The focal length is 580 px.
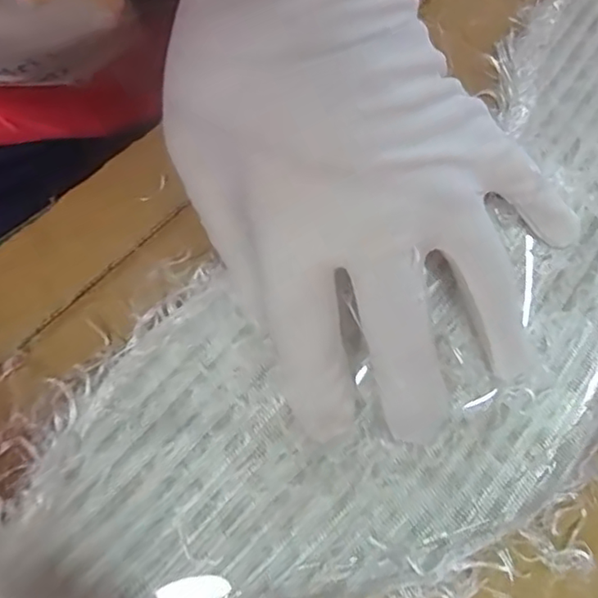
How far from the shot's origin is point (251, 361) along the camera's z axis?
0.213 meters

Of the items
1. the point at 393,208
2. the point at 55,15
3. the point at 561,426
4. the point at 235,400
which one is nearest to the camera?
the point at 393,208

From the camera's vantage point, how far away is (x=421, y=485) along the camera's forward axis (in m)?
0.196

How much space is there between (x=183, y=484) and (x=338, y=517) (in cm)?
5.0

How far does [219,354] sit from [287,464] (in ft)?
0.138

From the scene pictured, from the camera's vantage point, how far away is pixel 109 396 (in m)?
0.217

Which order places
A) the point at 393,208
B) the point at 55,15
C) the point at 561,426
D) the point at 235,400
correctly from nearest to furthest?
the point at 393,208, the point at 561,426, the point at 235,400, the point at 55,15

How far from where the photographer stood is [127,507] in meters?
0.213

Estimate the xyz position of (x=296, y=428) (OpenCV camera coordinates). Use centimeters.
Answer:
(0.2, 4.0, 20.8)

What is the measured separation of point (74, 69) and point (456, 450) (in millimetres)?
245

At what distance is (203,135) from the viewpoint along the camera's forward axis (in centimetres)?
17.6

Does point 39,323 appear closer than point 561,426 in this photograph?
No

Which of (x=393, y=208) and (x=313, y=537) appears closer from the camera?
(x=393, y=208)

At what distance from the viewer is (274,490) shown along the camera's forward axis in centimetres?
20.7

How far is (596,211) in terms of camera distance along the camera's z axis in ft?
0.639

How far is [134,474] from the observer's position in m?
0.214

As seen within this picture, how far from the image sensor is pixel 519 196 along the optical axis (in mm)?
188

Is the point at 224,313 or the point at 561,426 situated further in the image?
the point at 224,313

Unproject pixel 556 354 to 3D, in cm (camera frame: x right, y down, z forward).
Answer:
(8.8, 1.9, 19.3)

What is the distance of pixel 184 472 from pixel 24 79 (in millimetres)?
199

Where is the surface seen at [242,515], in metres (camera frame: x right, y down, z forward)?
(-0.014, 0.064, 0.207)

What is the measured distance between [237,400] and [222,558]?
0.146ft

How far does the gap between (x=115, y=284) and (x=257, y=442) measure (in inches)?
2.99
